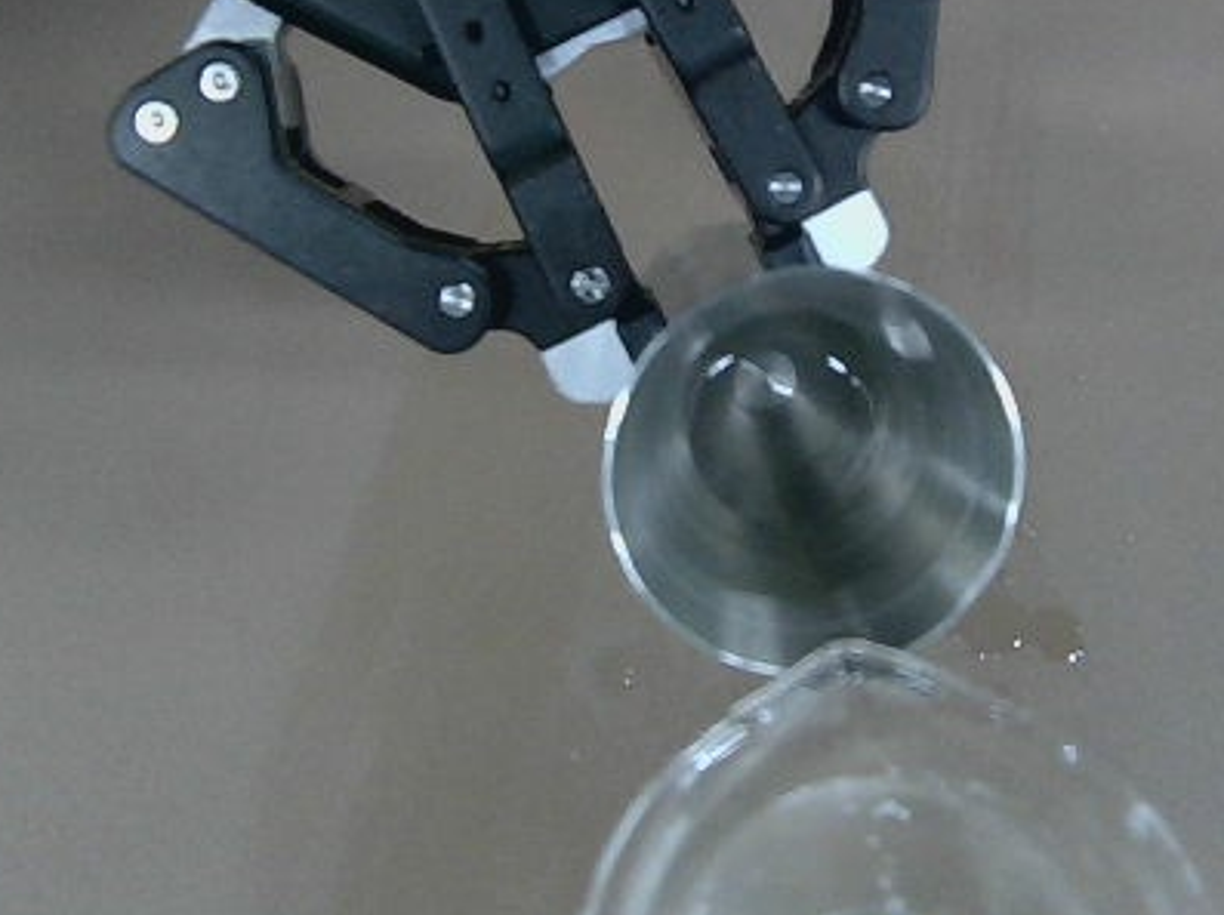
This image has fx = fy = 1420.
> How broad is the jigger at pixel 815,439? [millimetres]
Approx. 48 mm
